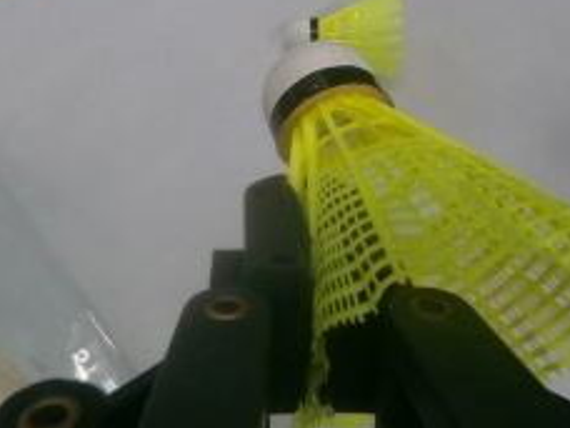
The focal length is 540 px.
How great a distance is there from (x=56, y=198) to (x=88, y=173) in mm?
25

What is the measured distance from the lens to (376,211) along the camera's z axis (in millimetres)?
90

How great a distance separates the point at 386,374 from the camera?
7.7 cm

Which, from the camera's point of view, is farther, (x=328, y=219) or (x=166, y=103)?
(x=166, y=103)

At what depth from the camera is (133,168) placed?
1.097ft

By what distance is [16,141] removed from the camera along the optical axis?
1.052 ft

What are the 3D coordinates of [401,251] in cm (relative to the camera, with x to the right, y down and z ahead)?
(1.8, 0.6, 8.8)

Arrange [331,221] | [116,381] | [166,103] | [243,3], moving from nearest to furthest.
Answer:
[331,221] → [116,381] → [166,103] → [243,3]

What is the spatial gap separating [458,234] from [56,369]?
25.3 cm

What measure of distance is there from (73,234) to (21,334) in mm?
62

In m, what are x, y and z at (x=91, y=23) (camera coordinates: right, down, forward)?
(-0.136, -0.133, 0.363)

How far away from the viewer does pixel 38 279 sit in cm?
29.6

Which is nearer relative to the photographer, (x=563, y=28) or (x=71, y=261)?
(x=71, y=261)

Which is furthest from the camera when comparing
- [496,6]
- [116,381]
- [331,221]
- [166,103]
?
[496,6]

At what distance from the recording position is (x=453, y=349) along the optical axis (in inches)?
2.63

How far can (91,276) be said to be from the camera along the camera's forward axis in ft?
1.001

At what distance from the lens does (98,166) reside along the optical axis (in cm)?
32.9

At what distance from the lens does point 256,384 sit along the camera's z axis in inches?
2.36

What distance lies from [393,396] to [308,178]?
4.7 cm

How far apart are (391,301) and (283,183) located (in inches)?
1.79

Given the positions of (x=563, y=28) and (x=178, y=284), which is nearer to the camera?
(x=178, y=284)

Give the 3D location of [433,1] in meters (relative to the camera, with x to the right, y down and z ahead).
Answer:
(0.124, -0.179, 0.455)

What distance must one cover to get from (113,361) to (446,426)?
0.867ft
